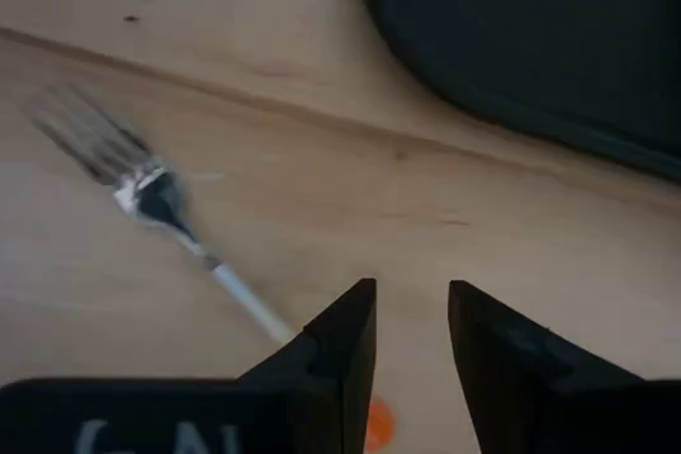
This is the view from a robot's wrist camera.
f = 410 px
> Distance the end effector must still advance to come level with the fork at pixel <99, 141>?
2.1 inches
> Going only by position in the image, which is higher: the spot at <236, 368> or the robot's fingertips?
the robot's fingertips
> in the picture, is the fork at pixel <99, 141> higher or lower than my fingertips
higher
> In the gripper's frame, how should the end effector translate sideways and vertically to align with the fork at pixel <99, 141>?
4.4 inches to the left, 1.4 inches up
